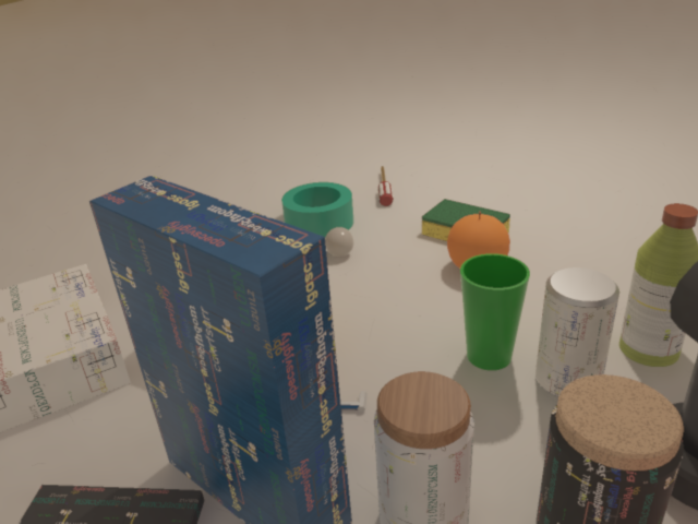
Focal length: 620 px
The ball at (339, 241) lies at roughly 0.886 metres from the camera.
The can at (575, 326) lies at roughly 0.590 metres from the camera.
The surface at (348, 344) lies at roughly 0.739 metres from the camera.
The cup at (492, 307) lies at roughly 0.632 metres from the camera.
